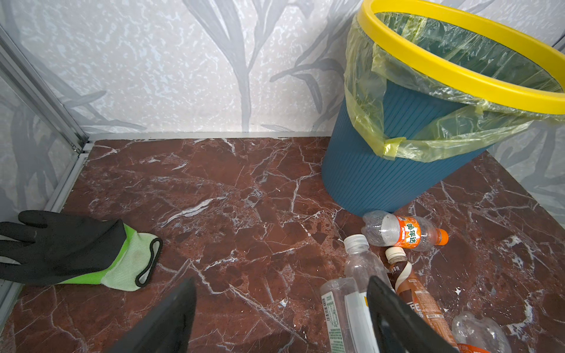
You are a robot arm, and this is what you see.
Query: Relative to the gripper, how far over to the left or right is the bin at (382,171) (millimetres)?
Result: 164 millimetres right or so.
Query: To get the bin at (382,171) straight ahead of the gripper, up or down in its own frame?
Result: It's down.
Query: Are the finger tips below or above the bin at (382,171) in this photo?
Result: The finger tips appear below the bin at (382,171) in the photo.
